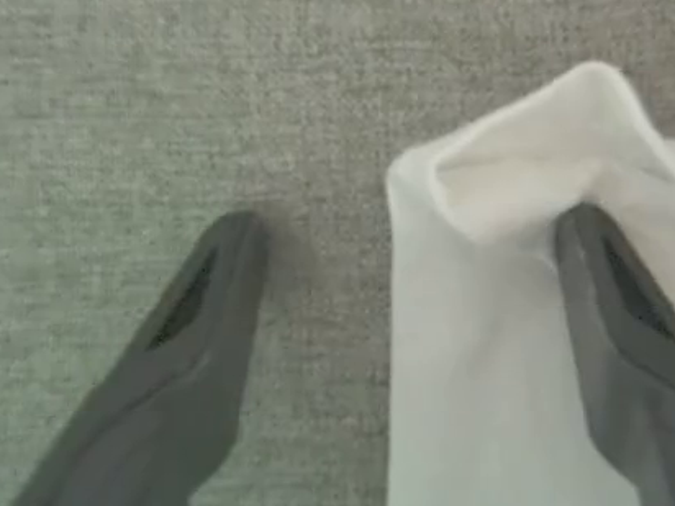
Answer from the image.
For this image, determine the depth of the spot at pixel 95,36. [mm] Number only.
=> 111
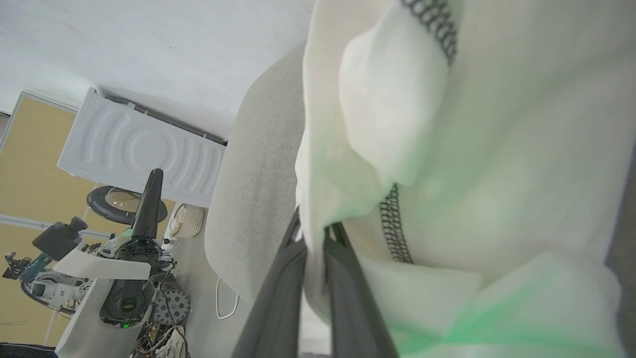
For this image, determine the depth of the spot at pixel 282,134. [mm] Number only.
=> 357
